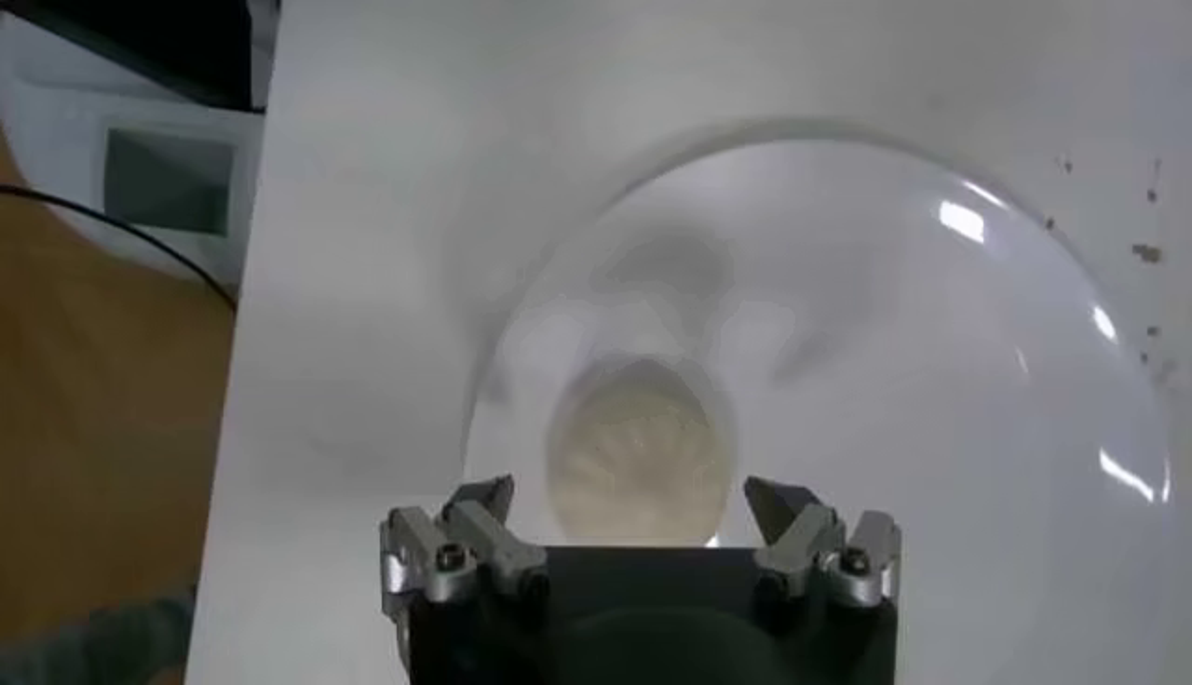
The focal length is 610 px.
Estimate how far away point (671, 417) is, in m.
0.282
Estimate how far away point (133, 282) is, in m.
1.050
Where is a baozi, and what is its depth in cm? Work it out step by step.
Position in the image: (637, 451)
Opposite edges: (548, 463), (729, 463)
Span in pixels = 729 - 548 = 181 px
Actual span ≈ 8.5 cm
Distance = focal length * actual span / span in pixels = 610 * 8.5 / 181 = 28.6 cm
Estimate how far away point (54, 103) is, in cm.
77.7
